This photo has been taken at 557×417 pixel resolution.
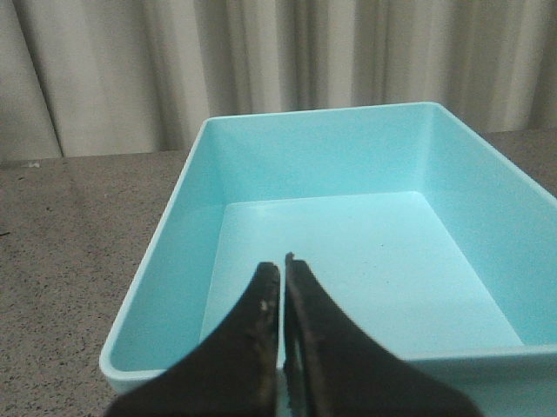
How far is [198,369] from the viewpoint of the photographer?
0.06 meters

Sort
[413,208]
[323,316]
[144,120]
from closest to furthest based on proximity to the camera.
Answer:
[323,316] < [413,208] < [144,120]

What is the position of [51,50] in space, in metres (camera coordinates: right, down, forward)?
(-0.300, -0.185, 0.571)

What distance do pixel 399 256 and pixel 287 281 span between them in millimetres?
295

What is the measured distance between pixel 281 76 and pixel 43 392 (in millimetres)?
453

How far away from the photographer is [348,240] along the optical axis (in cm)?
39.9

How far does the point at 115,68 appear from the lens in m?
0.57

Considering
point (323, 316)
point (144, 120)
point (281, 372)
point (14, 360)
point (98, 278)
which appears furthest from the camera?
point (144, 120)

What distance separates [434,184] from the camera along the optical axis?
426 millimetres

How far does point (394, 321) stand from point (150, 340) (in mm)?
174

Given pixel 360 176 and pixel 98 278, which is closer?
pixel 98 278

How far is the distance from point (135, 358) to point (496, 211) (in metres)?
0.26

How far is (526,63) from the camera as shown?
0.60 m

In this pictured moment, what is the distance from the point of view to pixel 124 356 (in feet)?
0.61

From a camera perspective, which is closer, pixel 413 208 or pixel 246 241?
pixel 246 241

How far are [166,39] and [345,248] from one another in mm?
390

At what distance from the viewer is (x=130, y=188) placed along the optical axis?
536 millimetres

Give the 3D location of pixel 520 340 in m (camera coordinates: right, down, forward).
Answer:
(0.158, 0.098, 0.285)

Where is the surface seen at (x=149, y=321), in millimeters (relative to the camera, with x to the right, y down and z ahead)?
(-65, 65, 216)

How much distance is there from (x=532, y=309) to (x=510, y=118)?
454mm

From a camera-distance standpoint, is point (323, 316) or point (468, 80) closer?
point (323, 316)

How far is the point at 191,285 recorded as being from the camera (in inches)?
11.76

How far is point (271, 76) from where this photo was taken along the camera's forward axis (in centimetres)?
59.7
